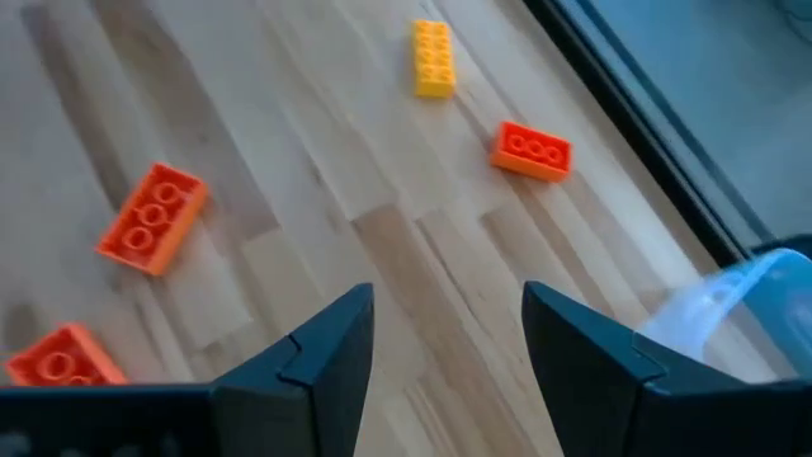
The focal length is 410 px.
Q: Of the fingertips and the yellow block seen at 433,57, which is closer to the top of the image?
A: The yellow block seen at 433,57
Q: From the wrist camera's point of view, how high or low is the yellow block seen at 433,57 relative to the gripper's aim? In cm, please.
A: up 7.0
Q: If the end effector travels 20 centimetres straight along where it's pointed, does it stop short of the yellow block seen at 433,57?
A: Yep
